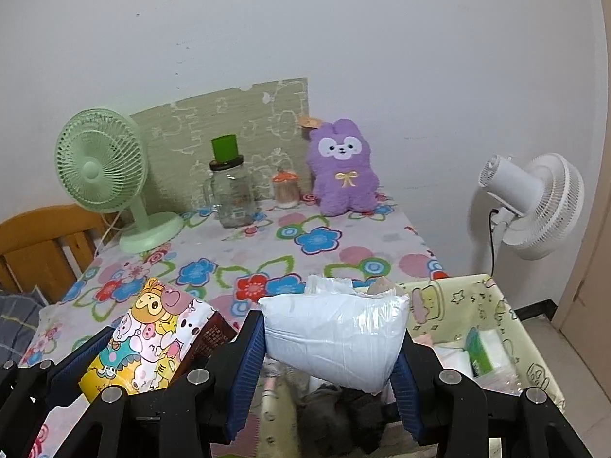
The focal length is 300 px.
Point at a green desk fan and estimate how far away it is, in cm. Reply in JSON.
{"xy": [102, 173], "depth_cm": 42.9}
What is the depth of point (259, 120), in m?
0.64
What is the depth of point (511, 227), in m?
0.66
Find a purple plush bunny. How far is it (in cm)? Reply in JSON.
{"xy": [343, 168], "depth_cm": 59.1}
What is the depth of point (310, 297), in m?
0.11
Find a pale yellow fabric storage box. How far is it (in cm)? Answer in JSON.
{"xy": [511, 314], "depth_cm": 20.5}
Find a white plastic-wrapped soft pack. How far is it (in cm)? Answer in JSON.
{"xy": [340, 339], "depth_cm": 9.4}
